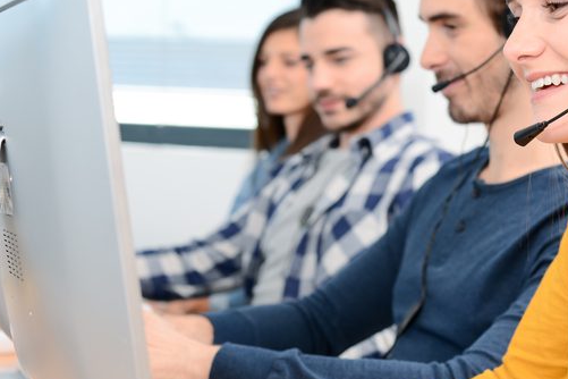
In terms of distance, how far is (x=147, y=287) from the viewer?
2887mm

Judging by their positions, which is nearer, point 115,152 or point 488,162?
point 115,152

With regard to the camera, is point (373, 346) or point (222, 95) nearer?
point (373, 346)

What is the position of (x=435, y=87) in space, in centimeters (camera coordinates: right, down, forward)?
(25, -16, 181)

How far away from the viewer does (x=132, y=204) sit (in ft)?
10.9

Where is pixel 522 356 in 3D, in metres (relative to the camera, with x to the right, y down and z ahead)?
(0.26, 0.19, 1.24)

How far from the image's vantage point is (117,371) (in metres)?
0.72

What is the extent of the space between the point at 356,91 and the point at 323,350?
94 centimetres

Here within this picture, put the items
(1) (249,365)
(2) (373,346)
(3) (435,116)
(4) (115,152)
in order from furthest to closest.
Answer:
(3) (435,116), (2) (373,346), (1) (249,365), (4) (115,152)

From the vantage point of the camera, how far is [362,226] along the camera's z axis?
7.63ft

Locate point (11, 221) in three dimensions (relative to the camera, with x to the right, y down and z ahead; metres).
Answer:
(-0.21, 0.03, 0.90)

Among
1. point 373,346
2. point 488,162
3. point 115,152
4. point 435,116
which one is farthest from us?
point 435,116

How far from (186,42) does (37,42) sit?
111 inches

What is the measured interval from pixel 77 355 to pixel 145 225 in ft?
8.28

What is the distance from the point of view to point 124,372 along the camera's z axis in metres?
0.71

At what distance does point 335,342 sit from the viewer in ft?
5.91

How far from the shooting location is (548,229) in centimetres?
147

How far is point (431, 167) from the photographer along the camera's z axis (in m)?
2.34

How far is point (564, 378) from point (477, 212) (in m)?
0.43

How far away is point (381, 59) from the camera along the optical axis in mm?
2633

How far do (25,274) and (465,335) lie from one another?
804 mm

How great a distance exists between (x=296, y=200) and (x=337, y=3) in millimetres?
477

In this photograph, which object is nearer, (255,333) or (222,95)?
(255,333)
